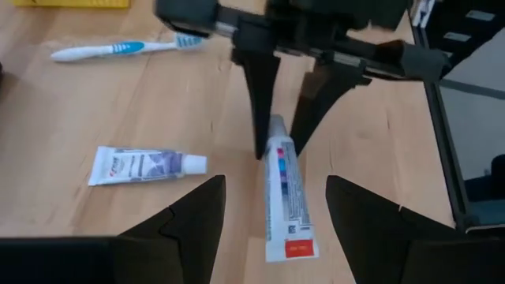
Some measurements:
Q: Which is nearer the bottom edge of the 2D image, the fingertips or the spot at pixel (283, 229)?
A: the spot at pixel (283, 229)
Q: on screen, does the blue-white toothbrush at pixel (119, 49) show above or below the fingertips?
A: above
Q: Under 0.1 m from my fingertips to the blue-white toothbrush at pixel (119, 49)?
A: no
